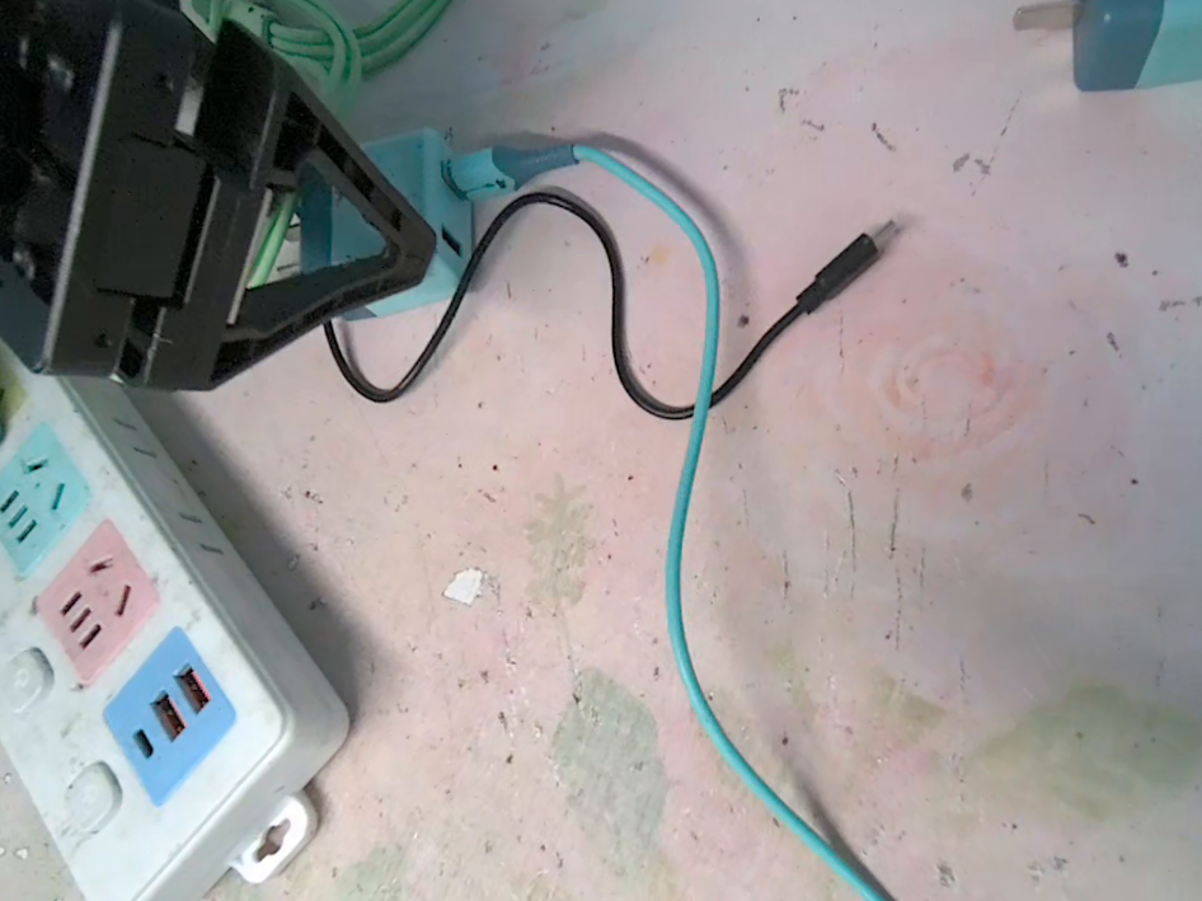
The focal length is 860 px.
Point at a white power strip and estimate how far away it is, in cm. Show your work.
Location: (165, 712)
Edge pixels: (4, 421), (258, 882)
Size in the image = √((258 - 4)² + (882 - 421)²) = 526 px
Actual size ≈ 15.6 cm
Distance from the camera = focal length · actual size / size in the image = 860 · 15.6 / 526 = 25.5 cm
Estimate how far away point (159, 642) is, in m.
0.239
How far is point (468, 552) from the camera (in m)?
0.252
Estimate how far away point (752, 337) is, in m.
0.238
